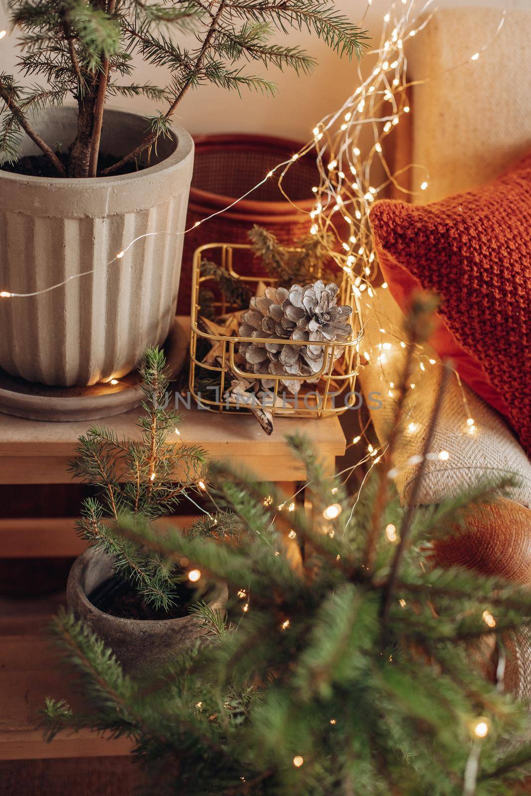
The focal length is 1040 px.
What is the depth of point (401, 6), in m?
1.571
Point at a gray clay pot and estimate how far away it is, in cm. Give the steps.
Location: (131, 632)
Edge pixels: (66, 587), (192, 643)
Apparent size = √((192 − 66)² + (643 − 587)²) = 138 px
True size ≈ 14.7 cm
Distance from the camera = focal length × true size ÷ apparent size = 1040 × 14.7 ÷ 138 = 110.8 cm
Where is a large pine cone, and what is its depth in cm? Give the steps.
Location: (294, 326)
Edge pixels: (252, 365), (338, 290)
Apparent size = √((338 − 252)² + (365 − 290)²) = 114 px
True size ≈ 13.2 cm
Distance from the camera = focal length × true size ÷ apparent size = 1040 × 13.2 ÷ 114 = 120.4 cm
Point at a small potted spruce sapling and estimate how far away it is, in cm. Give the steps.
Location: (127, 566)
Edge pixels: (139, 668), (151, 348)
Apparent size = √((151 − 139)² + (668 − 348)²) = 320 px
True size ≈ 35.0 cm
Distance from the camera = focal length × true size ÷ apparent size = 1040 × 35.0 ÷ 320 = 113.8 cm
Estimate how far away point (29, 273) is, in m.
1.123
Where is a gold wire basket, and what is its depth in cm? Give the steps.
Location: (228, 347)
Edge pixels: (192, 304), (352, 404)
Apparent size = √((352 − 192)² + (404 − 304)²) = 189 px
True size ≈ 23.1 cm
Distance from the camera = focal length × true size ÷ apparent size = 1040 × 23.1 ÷ 189 = 127.1 cm
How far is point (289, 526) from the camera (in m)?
0.879
